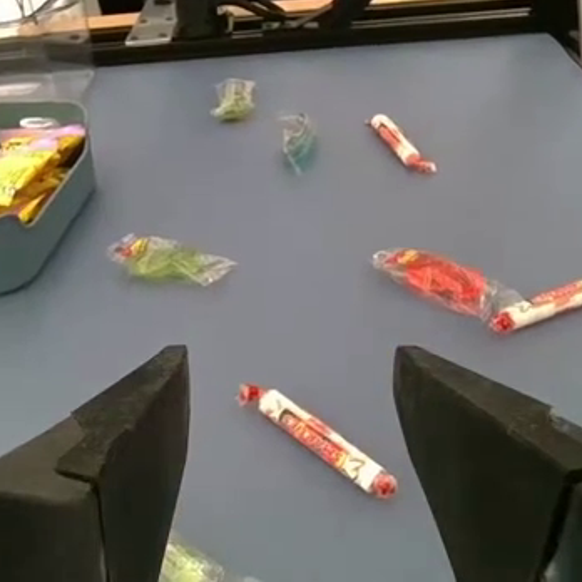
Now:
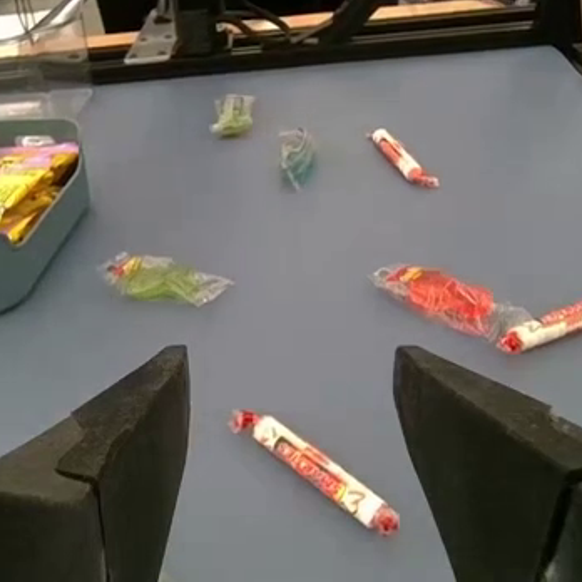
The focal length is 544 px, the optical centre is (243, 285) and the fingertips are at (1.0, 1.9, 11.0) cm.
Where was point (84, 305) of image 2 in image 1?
[92, 284]
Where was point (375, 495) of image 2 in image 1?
[374, 462]
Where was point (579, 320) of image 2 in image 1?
[567, 301]
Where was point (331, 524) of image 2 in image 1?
[331, 490]
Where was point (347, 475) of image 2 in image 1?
[347, 444]
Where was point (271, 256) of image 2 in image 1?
[273, 238]
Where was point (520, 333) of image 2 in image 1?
[512, 313]
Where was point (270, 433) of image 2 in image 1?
[275, 406]
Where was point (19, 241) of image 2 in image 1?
[29, 222]
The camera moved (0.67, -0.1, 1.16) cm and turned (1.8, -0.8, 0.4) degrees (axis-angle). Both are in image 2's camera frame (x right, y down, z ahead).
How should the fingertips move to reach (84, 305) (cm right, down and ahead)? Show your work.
Same point in image 1: (92, 284)
Lens distortion: small
Without the rotation = (92, 284) rotated by (-1.8, 0.8, -0.4) degrees = (100, 302)
Disparity in x = 100 - 84 = 16 px
Pixels from centre = 100 - 243 = -143 px
Depth = (focal length · move right - pixels from centre · move ahead) / disparity = (544 · 0.67 - (-143) · 1.16) / 16 = (364.48 - (-165.88)) / 16 = 530.36 / 16 = 33.1 cm
Right of the camera = (x - centre x) · depth / focal length = (84 - 243) · 33.1 / 544 = -9.7 cm
Down from the camera = (y - centre y) · depth / focal length = (305 - 285) · 33.1 / 544 = 1.2 cm
Offset = (right, down, depth) - fingertips = (-9.7, 1.2, 33.1) - (1.0, 1.9, 11.0) = (-10.7, -0.7, 22.1) cm
Between the fingers? no
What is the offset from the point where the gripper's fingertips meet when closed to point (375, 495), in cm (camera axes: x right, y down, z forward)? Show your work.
Same point in image 1: (374, 462)
Lens distortion: small
Without the rotation = (374, 462) rotated by (-1.8, 0.8, -0.4) degrees = (385, 481)
Disparity in y = 481 - 495 = -14 px
Pixels from centre = 481 - 285 = 196 px
Depth = (focal length · move down - pixels from centre · move ahead) / disparity = (544 · (-0.1) - 196 · 1.16) / (-14) = (-54.4 - 227.36) / (-14) = -281.76 / (-14) = 20.1 cm
Right of the camera = (x - centre x) · depth / focal length = (375 - 243) · 20.1 / 544 = 4.9 cm
Down from the camera = (y - centre y) · depth / focal length = (495 - 285) · 20.1 / 544 = 7.8 cm
Offset = (right, down, depth) - fingertips = (4.9, 7.8, 20.1) - (1.0, 1.9, 11.0) = (3.9, 5.9, 9.1) cm
Between the fingers? no
